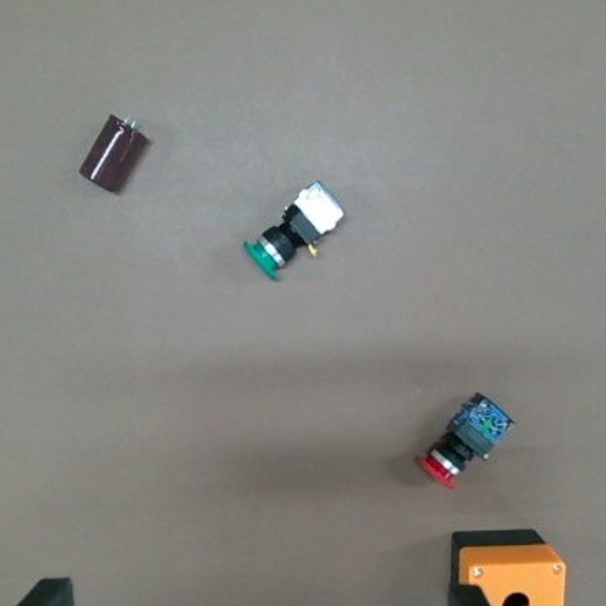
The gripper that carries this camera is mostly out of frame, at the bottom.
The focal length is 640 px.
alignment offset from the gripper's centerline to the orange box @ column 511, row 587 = 17.7 centimetres to the right, 15.7 centimetres down
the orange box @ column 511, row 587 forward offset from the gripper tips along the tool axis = 32.5 centimetres
